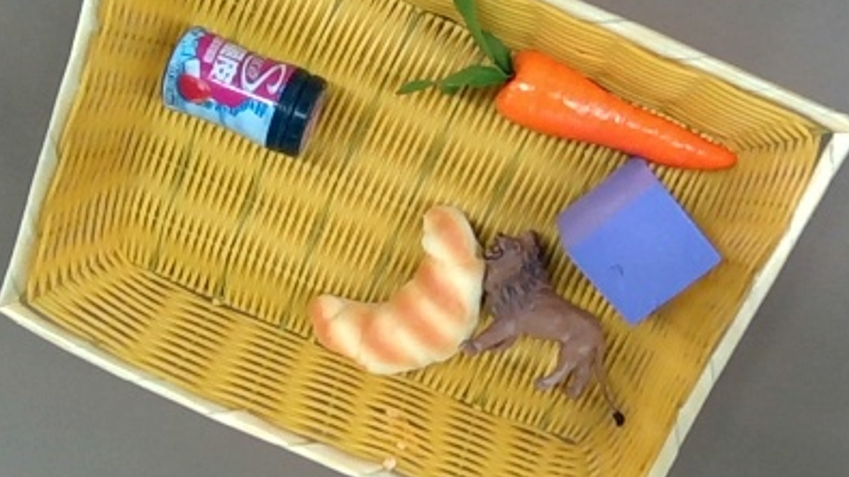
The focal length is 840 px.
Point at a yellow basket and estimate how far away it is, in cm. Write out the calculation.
Pixel: (121, 125)
Endpoints: (67, 72), (732, 348)
Apparent span = sqrt((732 - 67)^2 + (348 - 72)^2) = 720 px
Actual span ≈ 38.0 cm
Distance from the camera = focal length * actual span / apparent span = 840 * 38.0 / 720 = 44.3 cm
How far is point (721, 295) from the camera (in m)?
0.47
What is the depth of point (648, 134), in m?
0.46
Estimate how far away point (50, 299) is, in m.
0.47
